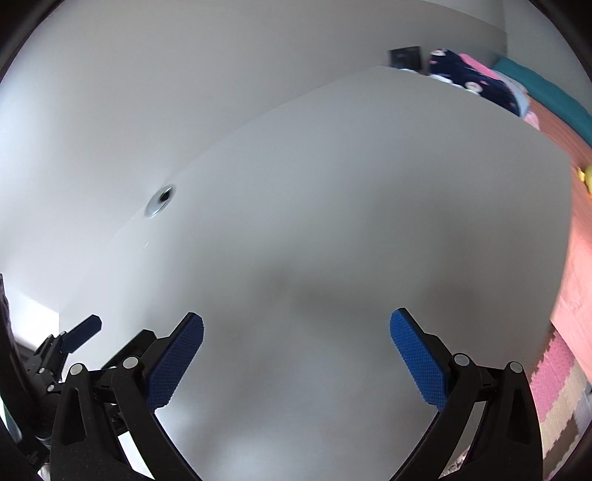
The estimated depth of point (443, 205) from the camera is 7.2 in.
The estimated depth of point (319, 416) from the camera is 5.1 in.
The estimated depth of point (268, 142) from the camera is 12.3 in.
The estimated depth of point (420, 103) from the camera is 11.0 in.
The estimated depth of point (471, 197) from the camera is 7.0 in.
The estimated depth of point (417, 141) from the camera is 9.2 in.
